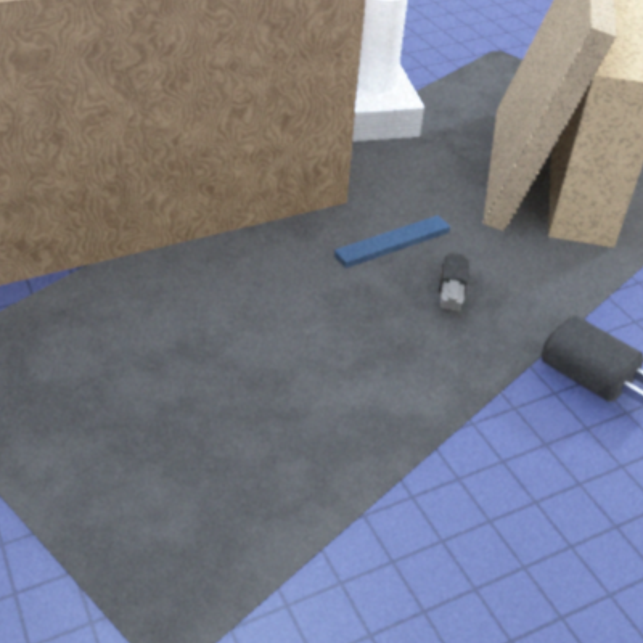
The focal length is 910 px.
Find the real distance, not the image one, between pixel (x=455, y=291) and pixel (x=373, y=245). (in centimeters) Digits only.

6.4

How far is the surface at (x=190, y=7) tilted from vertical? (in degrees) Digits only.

0

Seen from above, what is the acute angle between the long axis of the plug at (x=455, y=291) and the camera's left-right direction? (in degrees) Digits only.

80

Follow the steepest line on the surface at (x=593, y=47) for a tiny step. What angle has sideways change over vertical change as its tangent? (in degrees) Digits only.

0

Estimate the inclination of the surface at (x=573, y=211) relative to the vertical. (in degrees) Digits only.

0

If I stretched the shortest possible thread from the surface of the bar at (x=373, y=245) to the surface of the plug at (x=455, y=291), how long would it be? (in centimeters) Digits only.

2.6

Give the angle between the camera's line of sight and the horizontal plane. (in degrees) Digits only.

43

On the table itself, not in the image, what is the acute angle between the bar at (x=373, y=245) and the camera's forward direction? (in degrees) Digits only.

56

